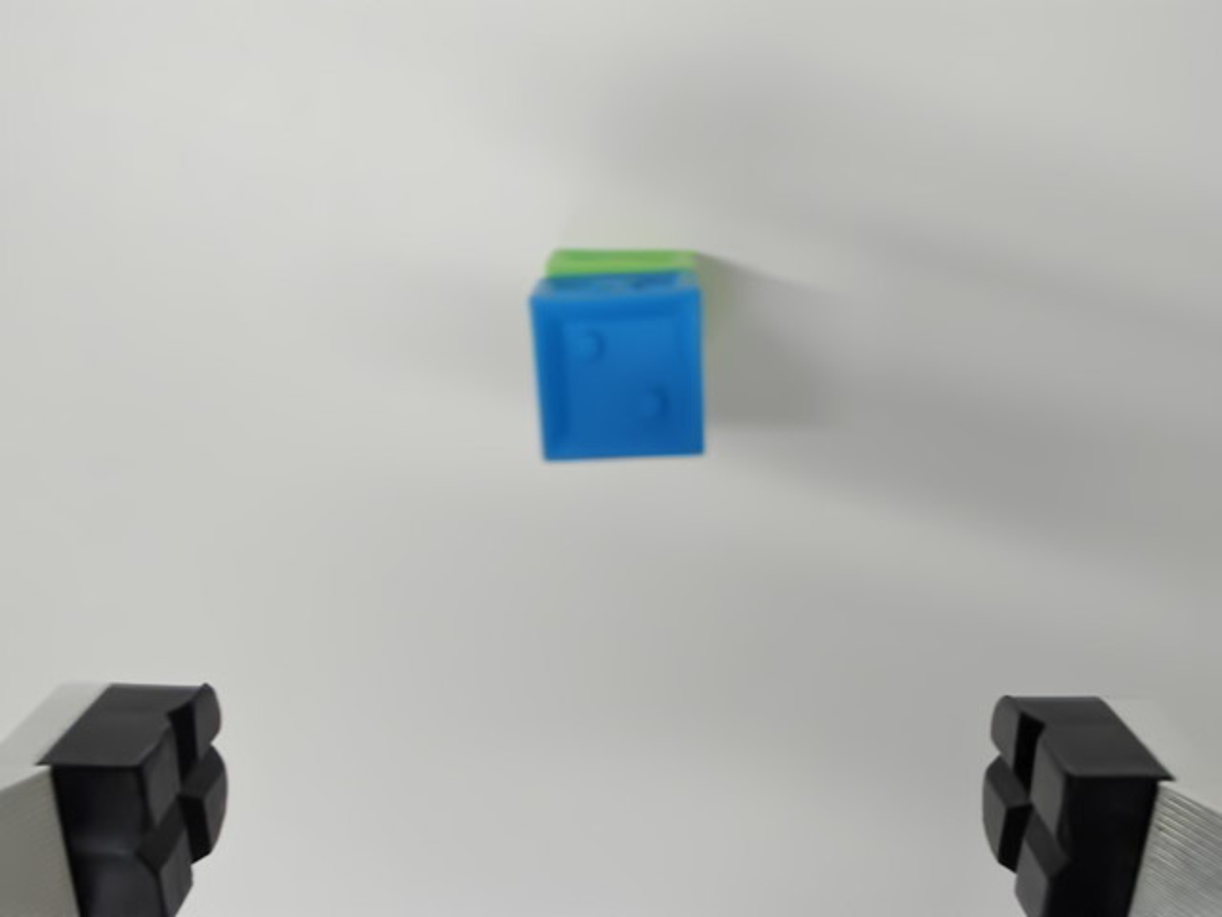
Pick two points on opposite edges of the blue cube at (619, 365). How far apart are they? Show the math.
Actual size ≈ 5.2 cm
Edges: (538, 369), (700, 362)
Size in pixels = √((700 - 538)² + (369 - 362)²) = 162 px
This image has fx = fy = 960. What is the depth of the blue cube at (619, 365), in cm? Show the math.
Depth = focal length × actual size / size in pixels = 960 × 5.2 / 162 = 30.8 cm
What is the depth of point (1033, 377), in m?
0.419
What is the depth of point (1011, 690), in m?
0.462
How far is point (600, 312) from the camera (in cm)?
30.3
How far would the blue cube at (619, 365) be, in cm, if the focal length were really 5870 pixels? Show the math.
Depth = focal length × actual size / size in pixels = 5870 × 5.2 / 162 = 188.4 cm
